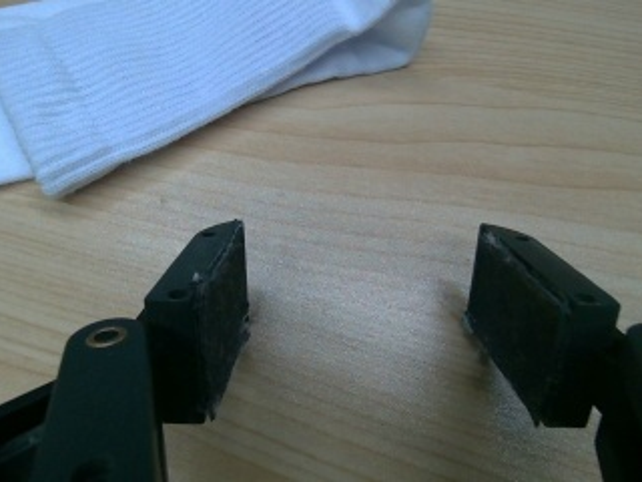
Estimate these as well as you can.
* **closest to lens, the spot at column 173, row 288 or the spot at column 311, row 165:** spot at column 173, row 288
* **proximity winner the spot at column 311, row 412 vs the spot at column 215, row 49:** spot at column 311, row 412
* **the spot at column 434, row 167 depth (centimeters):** 12.7
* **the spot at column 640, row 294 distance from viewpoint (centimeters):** 10.7
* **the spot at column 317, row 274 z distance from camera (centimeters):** 11.1
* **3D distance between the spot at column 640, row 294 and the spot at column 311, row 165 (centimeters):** 9.2
